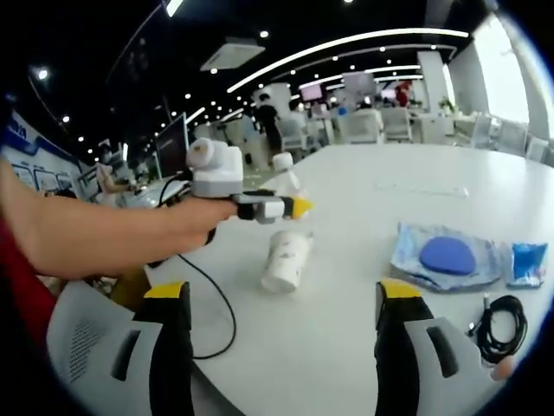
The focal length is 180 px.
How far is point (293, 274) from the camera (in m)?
0.245
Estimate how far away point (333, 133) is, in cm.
361.2
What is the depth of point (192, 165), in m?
0.208
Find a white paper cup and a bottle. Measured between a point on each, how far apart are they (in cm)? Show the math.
White paper cup: pixel (286, 258), depth: about 25.6 cm
Bottle: pixel (284, 178), depth: about 31.3 cm
Offset in the image plane: about 12.3 cm
Depth offset = 31.3 - 25.6 = 5.7 cm
Total distance = sqrt(offset in the image plane^2 + depth offset^2) = sqrt(12.3^2 + 5.7^2) = 13.6 cm
